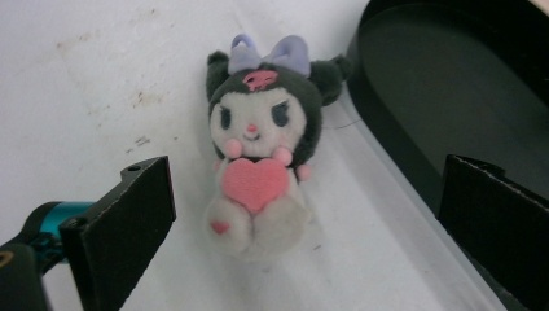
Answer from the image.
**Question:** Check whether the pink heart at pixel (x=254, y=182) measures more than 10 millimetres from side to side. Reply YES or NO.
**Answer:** YES

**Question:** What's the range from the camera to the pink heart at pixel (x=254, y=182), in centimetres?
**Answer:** 12.3 centimetres

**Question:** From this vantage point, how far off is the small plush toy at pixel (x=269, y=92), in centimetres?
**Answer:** 13.7 centimetres

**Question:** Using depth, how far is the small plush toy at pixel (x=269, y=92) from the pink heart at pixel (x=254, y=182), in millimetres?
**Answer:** 45 millimetres

